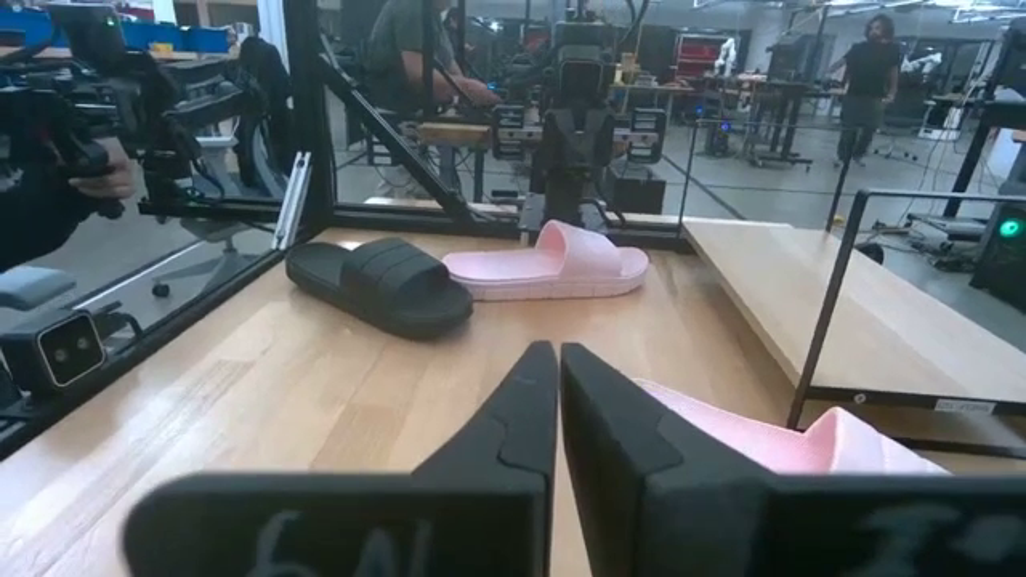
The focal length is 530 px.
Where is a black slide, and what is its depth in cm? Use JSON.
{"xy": [382, 281], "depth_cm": 47.5}
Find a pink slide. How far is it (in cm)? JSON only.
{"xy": [574, 266], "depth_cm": 56.3}
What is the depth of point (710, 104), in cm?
386.7
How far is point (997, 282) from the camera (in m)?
2.868
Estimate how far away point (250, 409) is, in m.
0.373
